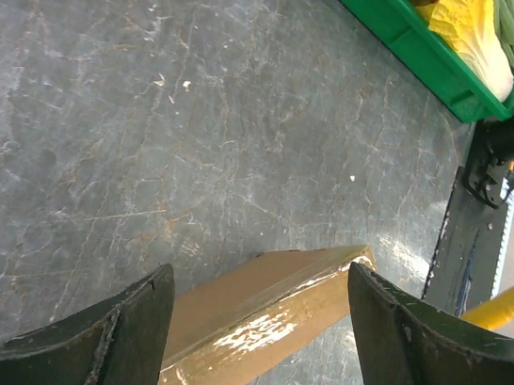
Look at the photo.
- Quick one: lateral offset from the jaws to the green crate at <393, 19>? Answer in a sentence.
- Measured sideways from the fingers, the position of the green crate at <393, 19> is 16 cm right.
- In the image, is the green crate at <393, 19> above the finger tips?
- Yes.
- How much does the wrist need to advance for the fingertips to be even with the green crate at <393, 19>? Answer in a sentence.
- Moving straight along its axis, the tool tip reaches the level of the green crate at <393, 19> after 39 cm.
